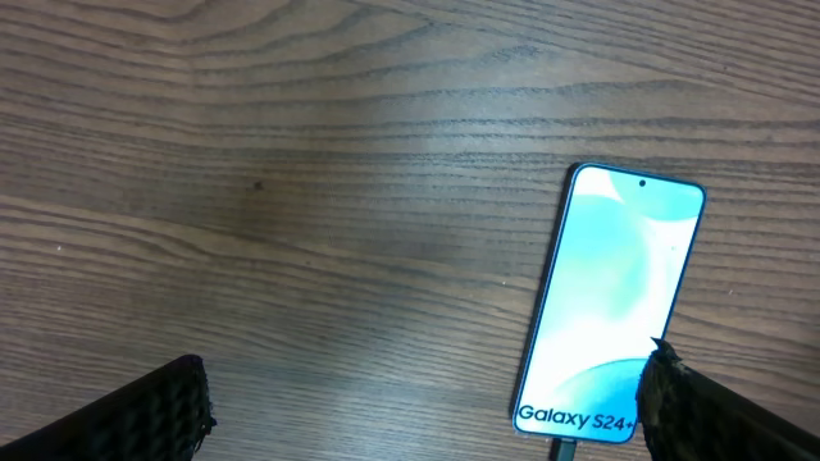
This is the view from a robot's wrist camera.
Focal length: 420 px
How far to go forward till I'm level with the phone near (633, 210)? 13.1cm.
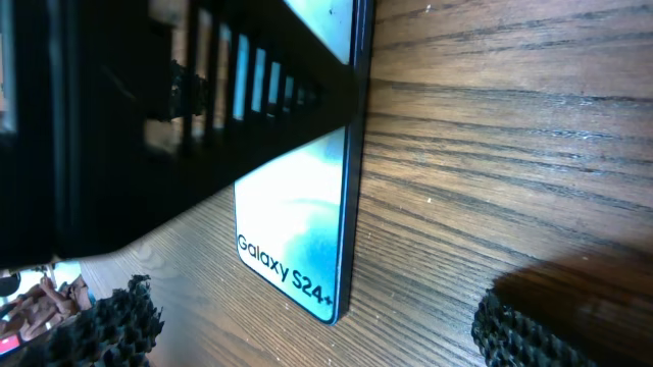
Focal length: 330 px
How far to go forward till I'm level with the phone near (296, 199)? 5.6cm.
